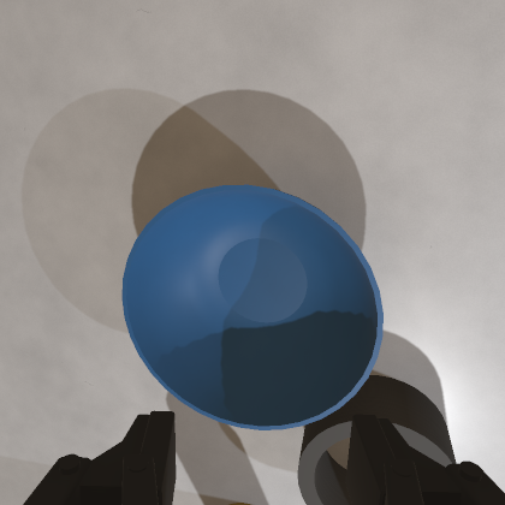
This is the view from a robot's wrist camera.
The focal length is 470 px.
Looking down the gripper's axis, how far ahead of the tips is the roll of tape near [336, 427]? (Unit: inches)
about 5.4 inches
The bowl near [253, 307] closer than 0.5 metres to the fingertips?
yes
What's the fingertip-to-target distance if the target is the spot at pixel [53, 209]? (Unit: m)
about 0.277 metres
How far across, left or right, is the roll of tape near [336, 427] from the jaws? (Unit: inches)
2.2 inches right
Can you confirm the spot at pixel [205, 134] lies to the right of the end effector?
no
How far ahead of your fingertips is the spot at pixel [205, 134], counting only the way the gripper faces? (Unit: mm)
about 208 millimetres
